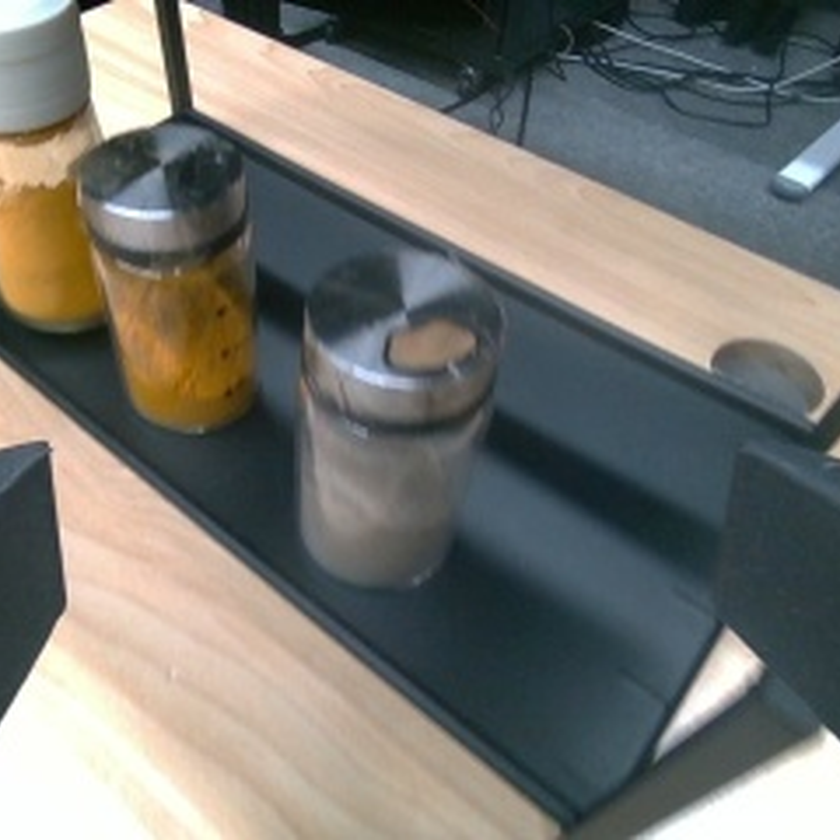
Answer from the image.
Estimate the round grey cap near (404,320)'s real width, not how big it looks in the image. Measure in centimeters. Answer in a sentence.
The round grey cap near (404,320) measures 5.4 cm across.
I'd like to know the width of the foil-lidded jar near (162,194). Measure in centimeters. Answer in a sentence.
The real width of the foil-lidded jar near (162,194) is roughly 5.5 cm.
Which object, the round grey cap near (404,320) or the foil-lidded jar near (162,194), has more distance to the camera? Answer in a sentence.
Looking at the round grey cap near (404,320) and the foil-lidded jar near (162,194), the one further back is the foil-lidded jar.
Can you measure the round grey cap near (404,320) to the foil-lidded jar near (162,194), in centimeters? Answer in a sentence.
Taking depth into account, the round grey cap near (404,320) and the foil-lidded jar near (162,194) are 9.6 cm apart.
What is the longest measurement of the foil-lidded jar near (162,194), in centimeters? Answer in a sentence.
The estimated length of the foil-lidded jar near (162,194) is 11.8 cm.
